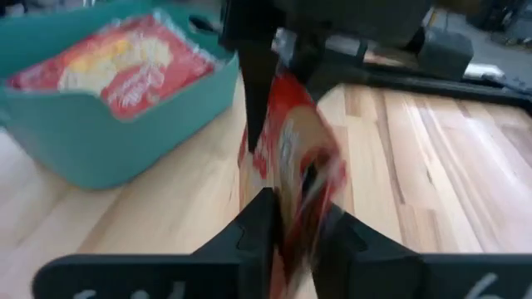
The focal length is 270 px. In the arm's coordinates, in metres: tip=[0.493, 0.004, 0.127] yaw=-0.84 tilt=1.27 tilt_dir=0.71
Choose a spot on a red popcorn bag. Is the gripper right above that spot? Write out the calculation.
Red popcorn bag: pixel (131, 65)
Going straight down, the gripper lands at: (290, 196)
Error right in the image ≈ -0.143 m
Error up in the image ≈ 0.189 m
Image right, in the arm's axes = (cos(yaw), sin(yaw)) = (cos(-0.84), sin(-0.84)) = (0.667, -0.745)
Image up, in the arm's axes = (-sin(yaw), cos(yaw)) = (0.745, 0.667)
Move = error right × image right + error up × image up = -0.143 × (0.667, -0.745) + 0.189 × (0.745, 0.667) = (0.045, 0.233) m
New position = tip + move = (0.493, 0.004) + (0.045, 0.233) = (0.538, 0.237) m
Distance to move = √(0.045² + 0.233²) = 0.237 m
Lined up (within 0.02 m)? 0.237 ≥ 0.02, so no
